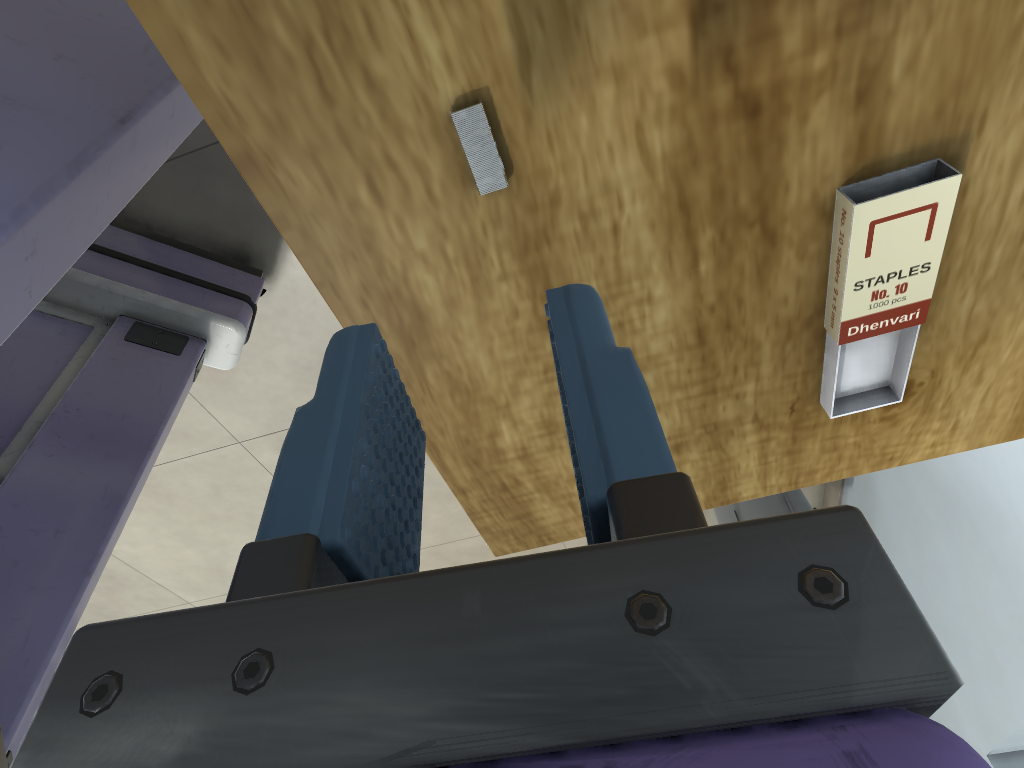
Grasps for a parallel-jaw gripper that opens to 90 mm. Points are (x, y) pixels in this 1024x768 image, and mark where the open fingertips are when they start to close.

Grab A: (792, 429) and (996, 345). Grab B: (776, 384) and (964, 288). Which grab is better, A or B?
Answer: B

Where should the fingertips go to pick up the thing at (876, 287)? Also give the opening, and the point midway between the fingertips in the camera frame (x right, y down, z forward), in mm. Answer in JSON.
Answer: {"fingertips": [[796, 324], [947, 283]], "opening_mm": 54, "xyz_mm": [135, -30, 217]}

